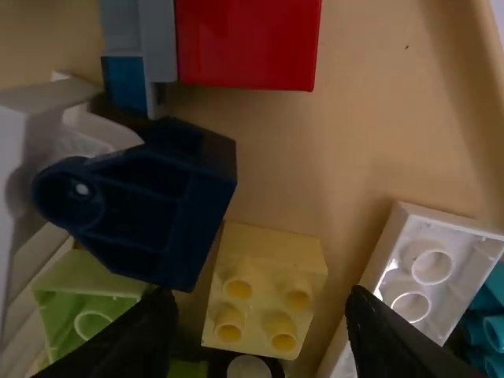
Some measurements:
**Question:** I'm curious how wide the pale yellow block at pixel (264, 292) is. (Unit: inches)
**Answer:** 1.2 in

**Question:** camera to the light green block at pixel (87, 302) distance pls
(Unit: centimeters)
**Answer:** 8.6 cm

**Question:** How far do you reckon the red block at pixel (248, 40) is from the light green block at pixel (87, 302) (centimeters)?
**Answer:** 8.1 cm

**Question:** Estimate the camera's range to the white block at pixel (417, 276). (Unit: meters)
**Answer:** 0.099 m

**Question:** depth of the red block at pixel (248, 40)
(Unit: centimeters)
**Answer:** 6.1 cm

